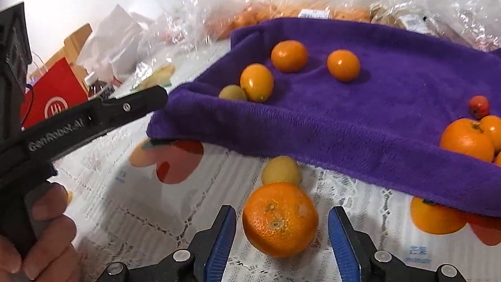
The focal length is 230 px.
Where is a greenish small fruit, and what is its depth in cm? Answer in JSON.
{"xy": [232, 92], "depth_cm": 19.3}
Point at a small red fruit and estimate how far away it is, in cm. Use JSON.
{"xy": [477, 111], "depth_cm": 15.7}
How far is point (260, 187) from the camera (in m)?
0.125
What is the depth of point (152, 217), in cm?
15.1
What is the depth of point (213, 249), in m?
0.080
